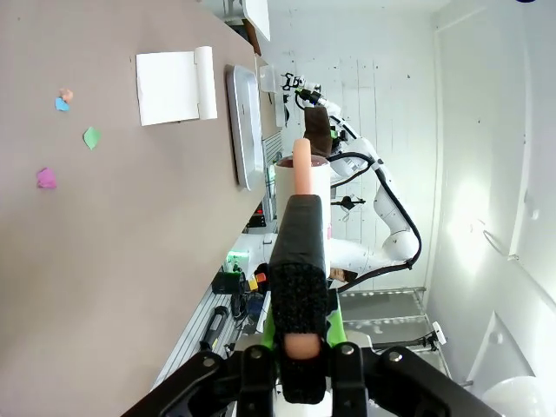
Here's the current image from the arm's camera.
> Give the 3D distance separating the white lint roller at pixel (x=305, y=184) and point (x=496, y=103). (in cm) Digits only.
284.0
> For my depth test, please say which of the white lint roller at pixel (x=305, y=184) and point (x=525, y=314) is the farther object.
point (x=525, y=314)
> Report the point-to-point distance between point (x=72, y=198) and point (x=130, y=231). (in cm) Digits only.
11.1
